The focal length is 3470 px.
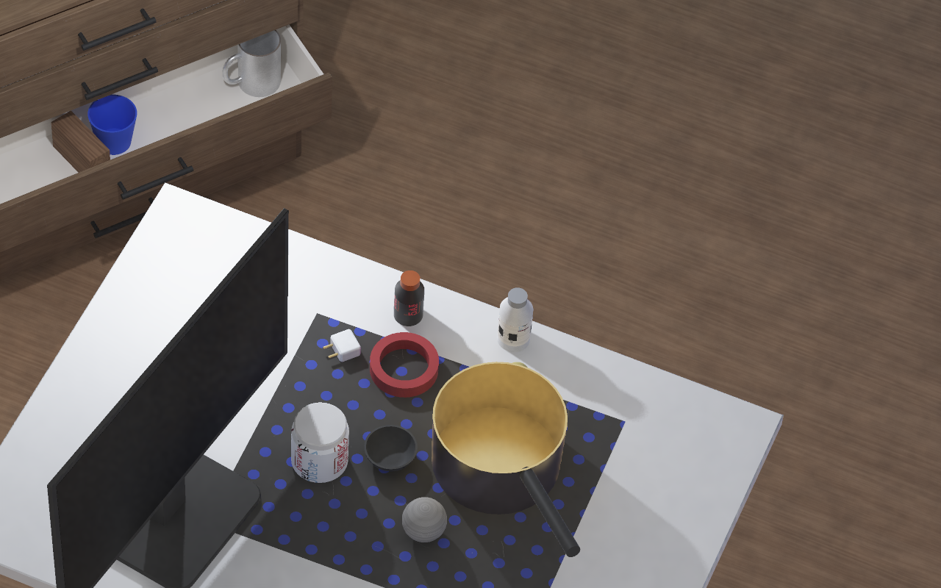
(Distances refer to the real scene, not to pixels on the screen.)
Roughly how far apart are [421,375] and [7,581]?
3.682 ft

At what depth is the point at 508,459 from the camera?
205.51 inches

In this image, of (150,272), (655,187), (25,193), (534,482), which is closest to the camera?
(534,482)

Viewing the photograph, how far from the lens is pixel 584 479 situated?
17.091 feet

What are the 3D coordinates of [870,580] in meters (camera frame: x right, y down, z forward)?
(0.707, 0.506, 6.128)

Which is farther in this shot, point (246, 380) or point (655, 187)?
point (655, 187)

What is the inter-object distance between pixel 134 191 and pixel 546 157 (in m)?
0.915

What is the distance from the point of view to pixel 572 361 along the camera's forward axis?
5338mm

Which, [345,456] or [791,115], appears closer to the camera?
[345,456]

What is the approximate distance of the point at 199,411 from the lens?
4987 millimetres

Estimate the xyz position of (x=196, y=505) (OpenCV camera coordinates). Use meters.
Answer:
(-0.405, 0.313, 5.138)

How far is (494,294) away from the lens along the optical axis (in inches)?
254.40

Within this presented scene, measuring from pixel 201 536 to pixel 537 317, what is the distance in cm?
146.2

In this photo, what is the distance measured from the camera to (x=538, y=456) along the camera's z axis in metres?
5.225

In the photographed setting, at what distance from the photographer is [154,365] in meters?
4.753

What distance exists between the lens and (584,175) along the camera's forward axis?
21.786ft

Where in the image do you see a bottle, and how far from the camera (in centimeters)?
[514,321], 528.0 centimeters

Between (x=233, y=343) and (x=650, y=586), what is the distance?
71.4cm
